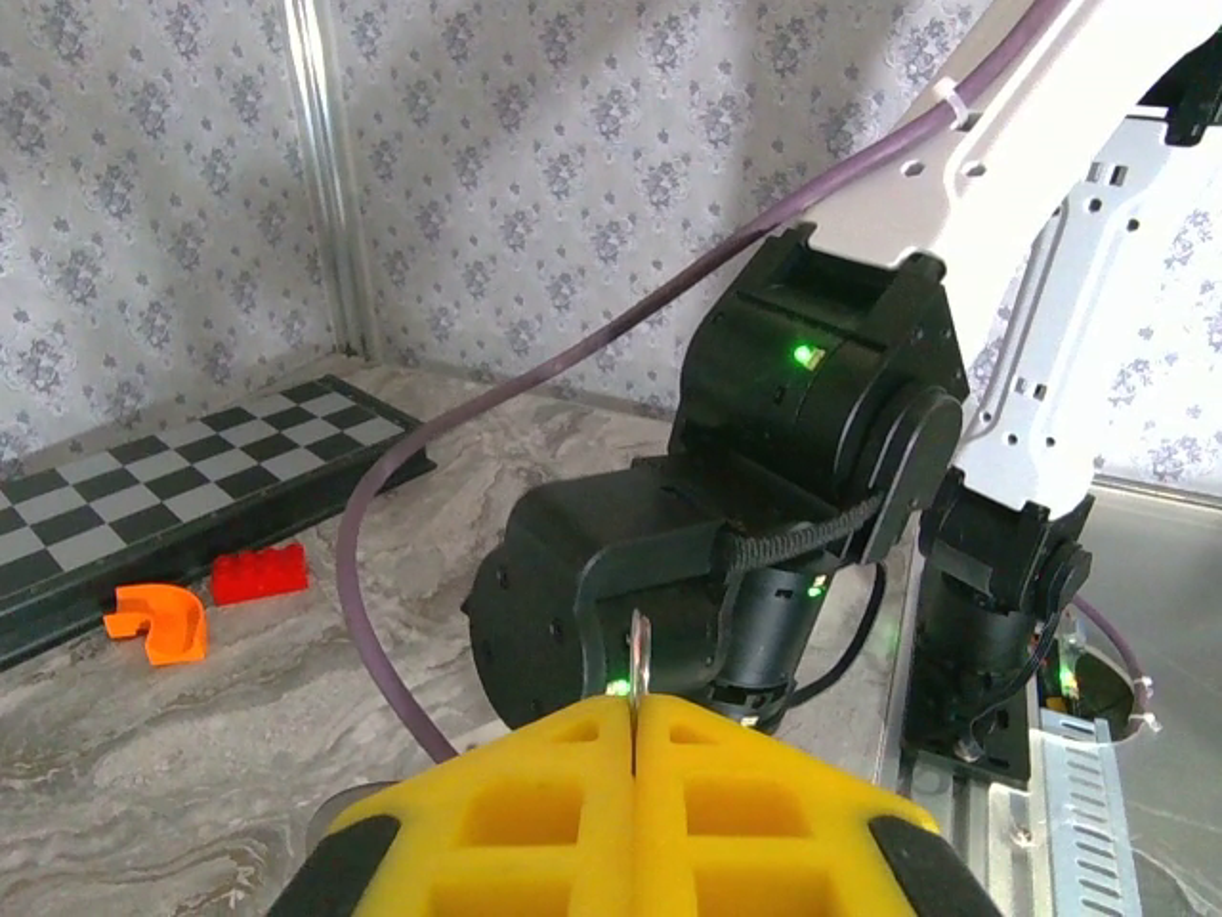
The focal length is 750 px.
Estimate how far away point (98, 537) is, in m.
0.539
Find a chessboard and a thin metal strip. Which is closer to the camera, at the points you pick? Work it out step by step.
Chessboard: at (142, 511), depth ≈ 56.9 cm
Thin metal strip: at (350, 287), depth ≈ 97.2 cm
Depths: 56.9 < 97.2
Answer: chessboard
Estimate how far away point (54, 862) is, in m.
0.375
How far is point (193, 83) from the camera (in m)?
0.742
